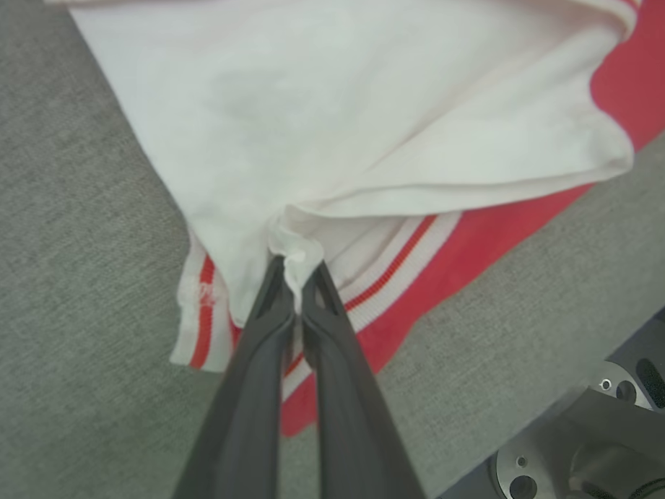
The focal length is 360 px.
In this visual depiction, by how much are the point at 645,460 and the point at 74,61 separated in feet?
1.259

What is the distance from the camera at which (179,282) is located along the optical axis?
0.097m

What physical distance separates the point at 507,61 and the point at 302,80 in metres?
0.069

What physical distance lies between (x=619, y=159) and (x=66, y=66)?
182mm

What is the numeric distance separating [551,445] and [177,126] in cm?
41.2

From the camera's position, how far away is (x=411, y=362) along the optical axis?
118mm

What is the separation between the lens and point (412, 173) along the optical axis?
0.111 m

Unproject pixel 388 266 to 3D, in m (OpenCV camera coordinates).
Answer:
(0.017, 0.005, 0.113)

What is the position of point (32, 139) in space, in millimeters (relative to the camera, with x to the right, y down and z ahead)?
(-83, -30, 85)

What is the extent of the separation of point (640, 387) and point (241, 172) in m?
0.457

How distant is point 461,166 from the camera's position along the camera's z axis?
0.374 feet

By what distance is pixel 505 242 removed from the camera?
0.125 m

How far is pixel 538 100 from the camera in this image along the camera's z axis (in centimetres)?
12.3

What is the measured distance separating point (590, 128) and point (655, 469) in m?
0.250

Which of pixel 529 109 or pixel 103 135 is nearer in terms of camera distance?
pixel 103 135

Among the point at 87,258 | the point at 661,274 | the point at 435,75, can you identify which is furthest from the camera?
the point at 661,274

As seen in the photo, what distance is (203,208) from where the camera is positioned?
98mm

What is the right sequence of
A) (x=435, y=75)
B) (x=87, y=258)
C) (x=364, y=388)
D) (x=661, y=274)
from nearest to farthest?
1. (x=364, y=388)
2. (x=87, y=258)
3. (x=435, y=75)
4. (x=661, y=274)

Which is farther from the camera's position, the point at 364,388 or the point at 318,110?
the point at 318,110

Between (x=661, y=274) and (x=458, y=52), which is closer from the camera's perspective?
(x=458, y=52)

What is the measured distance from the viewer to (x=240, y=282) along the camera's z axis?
9.9 centimetres

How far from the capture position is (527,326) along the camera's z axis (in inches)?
5.07

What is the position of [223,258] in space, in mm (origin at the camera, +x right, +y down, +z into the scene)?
(-31, 3, 98)
